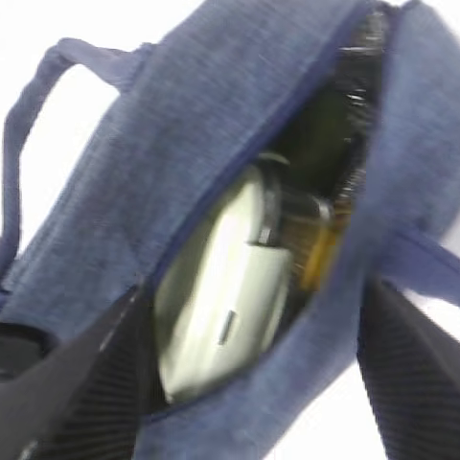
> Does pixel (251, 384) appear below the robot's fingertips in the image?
Yes.
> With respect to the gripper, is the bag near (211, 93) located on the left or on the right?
Left.
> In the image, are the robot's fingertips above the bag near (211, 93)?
No.
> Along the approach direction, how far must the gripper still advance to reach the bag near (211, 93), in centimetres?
6.9 centimetres.
